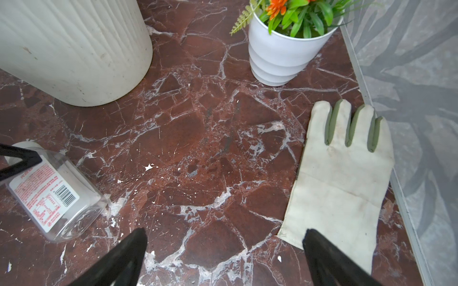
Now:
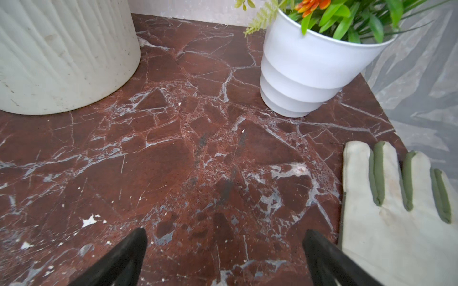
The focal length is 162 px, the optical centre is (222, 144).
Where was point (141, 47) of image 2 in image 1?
[150, 36]
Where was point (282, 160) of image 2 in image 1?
[265, 120]
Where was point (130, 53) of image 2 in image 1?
[146, 49]
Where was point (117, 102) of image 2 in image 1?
[144, 89]
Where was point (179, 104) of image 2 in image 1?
[188, 84]
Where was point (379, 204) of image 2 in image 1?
[328, 144]
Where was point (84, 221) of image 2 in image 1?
[146, 167]
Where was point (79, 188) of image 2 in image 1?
[137, 150]
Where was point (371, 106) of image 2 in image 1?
[344, 67]
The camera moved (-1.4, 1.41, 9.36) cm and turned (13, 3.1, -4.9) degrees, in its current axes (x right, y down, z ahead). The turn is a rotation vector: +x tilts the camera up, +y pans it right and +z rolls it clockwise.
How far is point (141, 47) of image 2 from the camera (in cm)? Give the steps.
Match in image 1: (150, 36)
Lens distortion: small, but non-square pixels can throw off triangulation
Depth ≈ 29.9 cm
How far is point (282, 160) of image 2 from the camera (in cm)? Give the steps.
Match in image 1: (265, 120)
Lens distortion: small
With the camera's turn undone = (265, 120) rotated by (-13, -3.1, 4.9) degrees = (256, 160)
Shift in x = 256 - 282 = -26 px
Pixels from centre = 256 - 222 = 34 px
Depth = (focal length × move right - pixels from centre × move ahead) / shift = (162 × (-1.4) - 34 × 9.36) / (-26) = (-226.8 - 318.24) / (-26) = -545.04 / (-26) = 21.0 cm
